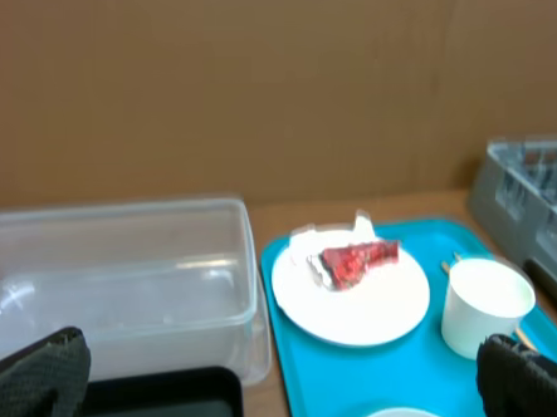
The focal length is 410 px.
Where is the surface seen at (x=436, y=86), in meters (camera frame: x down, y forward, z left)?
(-0.181, 0.597, -0.235)

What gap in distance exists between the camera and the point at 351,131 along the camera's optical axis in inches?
24.43

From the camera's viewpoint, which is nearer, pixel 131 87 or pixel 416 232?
pixel 131 87

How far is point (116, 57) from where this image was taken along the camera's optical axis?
52.0 cm

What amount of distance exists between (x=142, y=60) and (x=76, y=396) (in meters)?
0.51

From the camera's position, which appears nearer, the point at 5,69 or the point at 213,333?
the point at 213,333

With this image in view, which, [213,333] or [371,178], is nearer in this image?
[213,333]

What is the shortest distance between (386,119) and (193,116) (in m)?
0.29

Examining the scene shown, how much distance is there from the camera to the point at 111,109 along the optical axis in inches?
22.00

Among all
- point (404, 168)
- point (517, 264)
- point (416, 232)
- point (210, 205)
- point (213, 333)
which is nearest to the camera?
point (213, 333)

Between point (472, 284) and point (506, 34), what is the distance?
375 mm

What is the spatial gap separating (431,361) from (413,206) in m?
0.29

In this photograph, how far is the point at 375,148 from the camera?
0.64m

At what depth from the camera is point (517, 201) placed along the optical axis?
532mm

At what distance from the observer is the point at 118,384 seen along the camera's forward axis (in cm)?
36.6

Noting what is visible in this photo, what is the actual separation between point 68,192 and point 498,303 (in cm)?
59.6

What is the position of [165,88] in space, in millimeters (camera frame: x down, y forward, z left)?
(-161, 550, 152)

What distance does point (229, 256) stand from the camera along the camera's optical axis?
21.41 inches

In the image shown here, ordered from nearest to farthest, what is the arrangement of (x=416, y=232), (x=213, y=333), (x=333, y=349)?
1. (x=213, y=333)
2. (x=333, y=349)
3. (x=416, y=232)

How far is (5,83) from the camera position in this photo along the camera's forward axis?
0.52m

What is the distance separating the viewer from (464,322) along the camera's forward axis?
15.52 inches

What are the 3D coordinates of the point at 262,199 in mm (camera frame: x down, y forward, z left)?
(-16, 673, 26)

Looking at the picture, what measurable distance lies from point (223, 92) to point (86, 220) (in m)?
0.24
